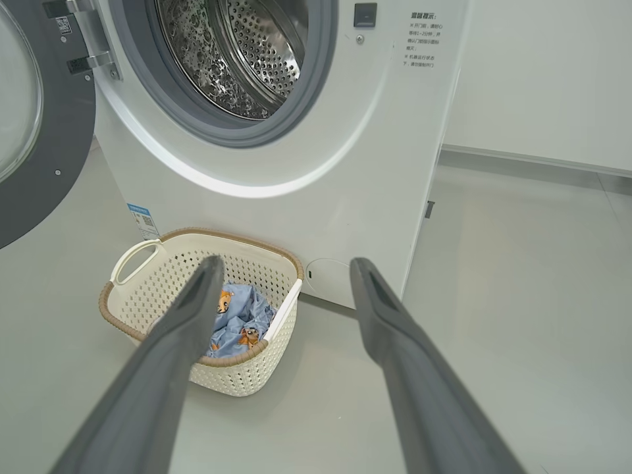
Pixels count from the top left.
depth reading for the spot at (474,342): 0.555 m
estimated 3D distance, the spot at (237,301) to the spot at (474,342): 0.398 m
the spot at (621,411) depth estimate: 0.462 m
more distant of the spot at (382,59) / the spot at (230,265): the spot at (230,265)
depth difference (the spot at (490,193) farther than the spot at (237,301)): 0.406 m
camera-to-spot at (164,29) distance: 0.503 m
